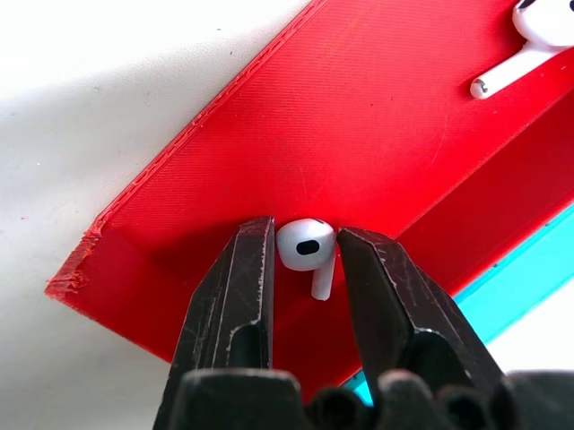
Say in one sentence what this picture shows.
A black two-fingered gripper is positioned around a white earbud in a red fabric-like container, with another white earbud near the top right.
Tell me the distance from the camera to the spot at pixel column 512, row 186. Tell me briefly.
97 millimetres from the camera.
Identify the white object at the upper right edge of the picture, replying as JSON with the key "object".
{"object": "earbud"}
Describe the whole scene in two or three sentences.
A red container with a ribbed, fabric-like surface and a frayed corner sits on a white surface. Two white earbuds are in view, one of them between the black fingers of a gripper. A bright turquoise strip runs along the container's edge at the lower right.
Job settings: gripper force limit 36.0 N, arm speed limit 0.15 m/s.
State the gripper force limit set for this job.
The gripper force limit is 36.0 N.
